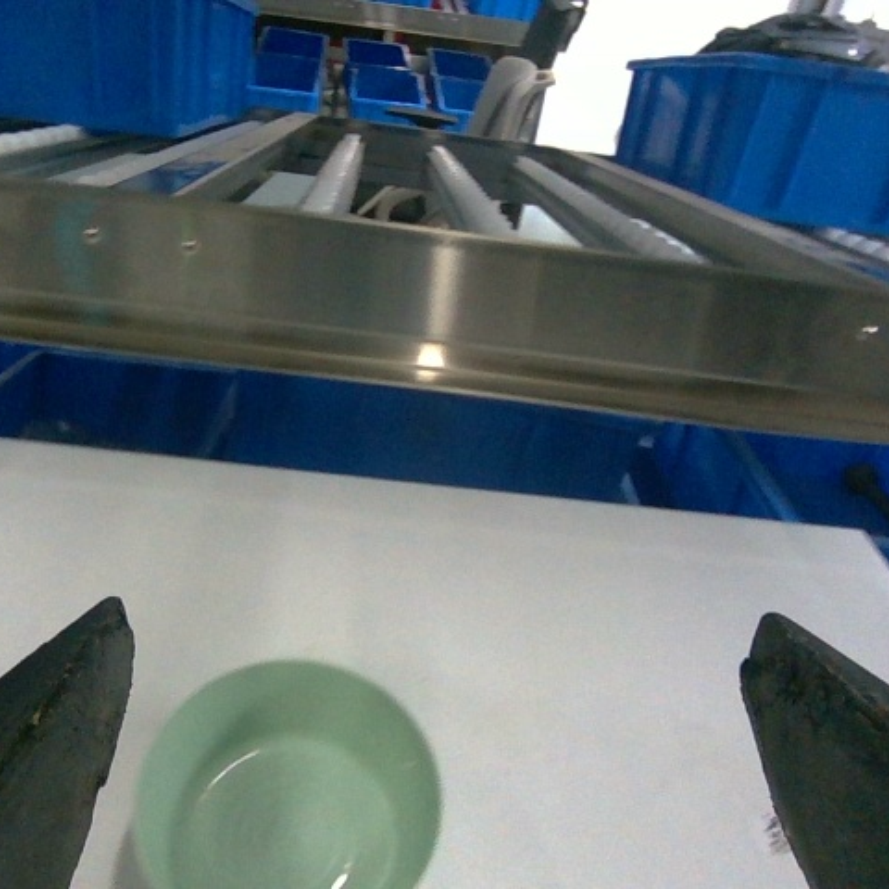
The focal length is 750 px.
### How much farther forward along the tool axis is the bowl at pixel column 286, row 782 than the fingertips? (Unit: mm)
About 142 mm.

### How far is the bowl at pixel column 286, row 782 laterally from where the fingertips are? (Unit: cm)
5.3 cm left.

